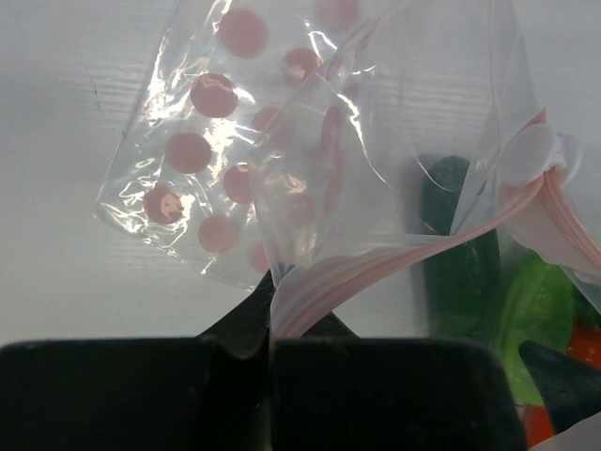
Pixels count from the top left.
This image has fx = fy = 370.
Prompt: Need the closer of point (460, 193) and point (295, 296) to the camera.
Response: Point (295, 296) is nearer the lens.

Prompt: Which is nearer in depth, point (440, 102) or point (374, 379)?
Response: Point (374, 379) is in front.

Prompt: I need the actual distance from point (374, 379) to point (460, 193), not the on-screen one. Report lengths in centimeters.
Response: I get 24 centimetres.

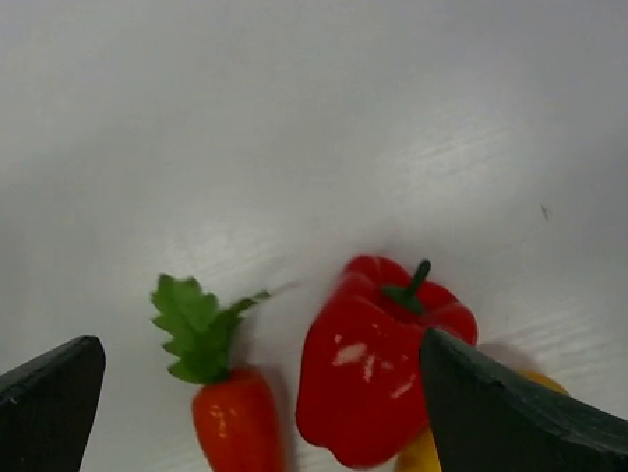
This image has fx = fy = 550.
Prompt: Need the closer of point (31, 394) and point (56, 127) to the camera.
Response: Point (31, 394) is nearer the lens.

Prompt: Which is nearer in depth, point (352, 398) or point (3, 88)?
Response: Point (352, 398) is in front.

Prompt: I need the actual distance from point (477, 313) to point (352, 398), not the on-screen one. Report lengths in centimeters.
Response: I get 9 centimetres.

